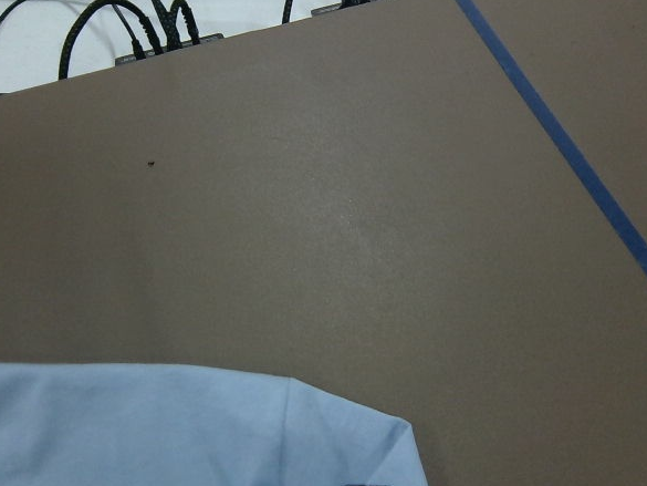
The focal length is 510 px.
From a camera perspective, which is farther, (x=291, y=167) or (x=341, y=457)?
(x=291, y=167)

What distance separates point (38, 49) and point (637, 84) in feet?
1.56

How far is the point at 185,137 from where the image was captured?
0.914 ft

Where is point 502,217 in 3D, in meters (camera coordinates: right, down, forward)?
(0.090, -0.013, 0.256)

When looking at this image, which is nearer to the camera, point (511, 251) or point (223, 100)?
point (511, 251)

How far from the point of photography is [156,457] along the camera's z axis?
7.94 inches

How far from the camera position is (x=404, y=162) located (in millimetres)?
272

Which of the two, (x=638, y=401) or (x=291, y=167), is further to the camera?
(x=291, y=167)

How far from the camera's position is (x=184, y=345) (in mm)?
224

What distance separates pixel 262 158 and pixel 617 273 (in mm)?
184

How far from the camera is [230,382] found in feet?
0.71

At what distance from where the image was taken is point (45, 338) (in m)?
0.23

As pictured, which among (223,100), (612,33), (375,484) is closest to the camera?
(375,484)

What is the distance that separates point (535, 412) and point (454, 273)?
68 millimetres

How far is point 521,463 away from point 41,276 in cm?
22.5

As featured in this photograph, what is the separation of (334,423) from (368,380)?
23 millimetres

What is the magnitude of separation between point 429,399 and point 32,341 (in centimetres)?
17.3

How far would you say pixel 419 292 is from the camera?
0.24m

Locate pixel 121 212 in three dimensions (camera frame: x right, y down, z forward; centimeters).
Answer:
(-10.1, -1.6, 25.6)

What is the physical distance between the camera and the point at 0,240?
248mm

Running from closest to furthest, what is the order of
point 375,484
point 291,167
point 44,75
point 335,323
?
1. point 375,484
2. point 335,323
3. point 291,167
4. point 44,75

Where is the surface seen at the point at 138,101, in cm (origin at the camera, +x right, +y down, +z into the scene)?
(-10.5, -8.1, 29.1)

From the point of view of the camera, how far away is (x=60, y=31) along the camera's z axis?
0.47 meters
